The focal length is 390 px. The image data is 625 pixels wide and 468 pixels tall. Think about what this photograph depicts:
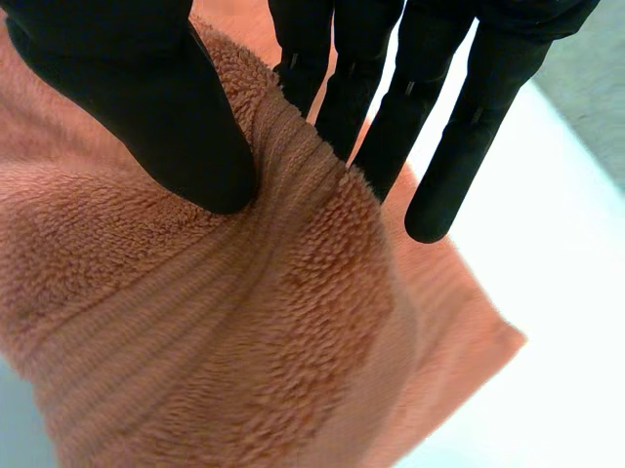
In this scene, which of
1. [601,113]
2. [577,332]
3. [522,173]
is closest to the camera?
[577,332]

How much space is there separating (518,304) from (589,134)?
0.36m

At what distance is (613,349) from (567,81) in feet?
1.16

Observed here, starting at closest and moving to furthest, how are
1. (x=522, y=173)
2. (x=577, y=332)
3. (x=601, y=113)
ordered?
1. (x=577, y=332)
2. (x=522, y=173)
3. (x=601, y=113)

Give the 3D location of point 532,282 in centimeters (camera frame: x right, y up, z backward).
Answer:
(17.1, -3.9, -29.2)

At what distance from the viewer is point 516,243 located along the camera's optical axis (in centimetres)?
30.4

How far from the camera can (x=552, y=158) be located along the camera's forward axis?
1.434 feet

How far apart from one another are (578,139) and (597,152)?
1.08 inches

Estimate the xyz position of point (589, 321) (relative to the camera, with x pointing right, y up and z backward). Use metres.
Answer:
(0.228, -0.074, -0.309)

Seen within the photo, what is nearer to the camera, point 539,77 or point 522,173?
point 522,173

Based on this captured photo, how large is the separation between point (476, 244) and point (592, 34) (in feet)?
1.25

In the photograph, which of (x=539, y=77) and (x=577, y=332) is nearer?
(x=577, y=332)

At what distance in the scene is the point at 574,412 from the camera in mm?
248

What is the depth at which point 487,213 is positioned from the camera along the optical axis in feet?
0.99

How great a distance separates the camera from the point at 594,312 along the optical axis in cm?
32.1

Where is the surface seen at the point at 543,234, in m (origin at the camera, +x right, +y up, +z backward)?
(0.206, -0.003, -0.336)

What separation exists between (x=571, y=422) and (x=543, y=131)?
351mm

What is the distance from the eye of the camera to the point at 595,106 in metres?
0.48

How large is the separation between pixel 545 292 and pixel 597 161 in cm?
31.7

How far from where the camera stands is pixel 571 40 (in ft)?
1.55

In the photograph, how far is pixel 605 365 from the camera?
292 mm

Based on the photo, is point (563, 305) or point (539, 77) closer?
point (563, 305)

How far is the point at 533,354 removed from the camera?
0.26m
